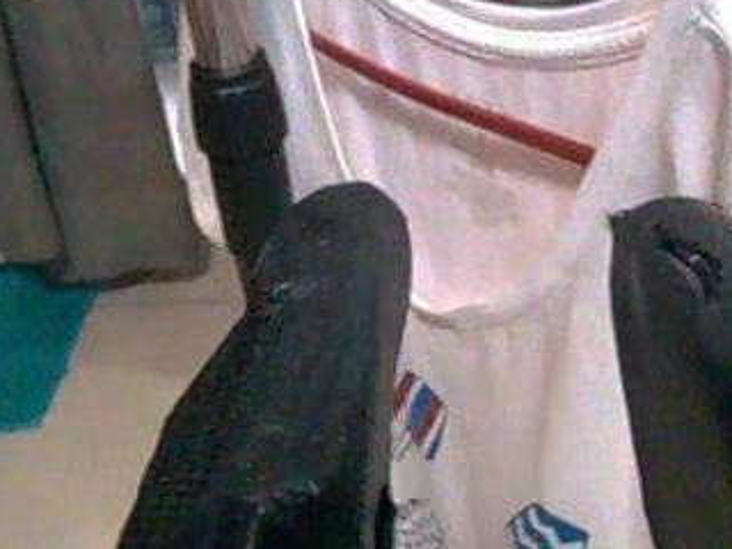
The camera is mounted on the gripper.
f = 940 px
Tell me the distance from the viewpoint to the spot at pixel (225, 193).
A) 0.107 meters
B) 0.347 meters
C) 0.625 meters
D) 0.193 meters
B
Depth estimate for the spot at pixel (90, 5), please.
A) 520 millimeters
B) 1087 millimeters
B
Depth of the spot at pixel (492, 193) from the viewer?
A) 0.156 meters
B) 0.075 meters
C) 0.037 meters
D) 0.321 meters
D
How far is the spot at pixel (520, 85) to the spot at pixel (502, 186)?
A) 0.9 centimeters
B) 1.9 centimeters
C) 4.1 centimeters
C
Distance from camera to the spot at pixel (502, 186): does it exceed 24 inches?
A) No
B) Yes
A
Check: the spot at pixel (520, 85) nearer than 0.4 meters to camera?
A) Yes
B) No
A
